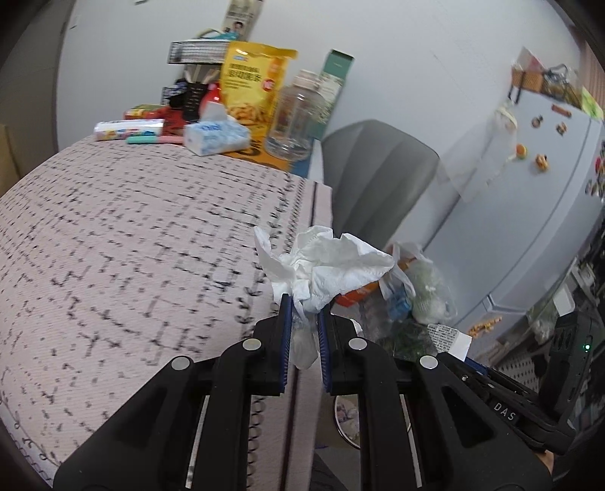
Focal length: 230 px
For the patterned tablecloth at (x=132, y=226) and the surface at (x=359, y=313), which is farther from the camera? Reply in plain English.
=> The surface at (x=359, y=313) is further away.
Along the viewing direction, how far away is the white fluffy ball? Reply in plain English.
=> I don't see the white fluffy ball anywhere in the frame.
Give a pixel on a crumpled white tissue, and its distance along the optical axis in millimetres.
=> (x=324, y=264), 120 millimetres
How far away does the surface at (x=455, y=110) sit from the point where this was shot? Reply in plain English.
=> Its depth is about 708 millimetres.
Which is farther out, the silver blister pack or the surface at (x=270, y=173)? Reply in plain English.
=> I can't see the silver blister pack here.
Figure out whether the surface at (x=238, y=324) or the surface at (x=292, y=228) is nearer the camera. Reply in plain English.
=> The surface at (x=238, y=324).
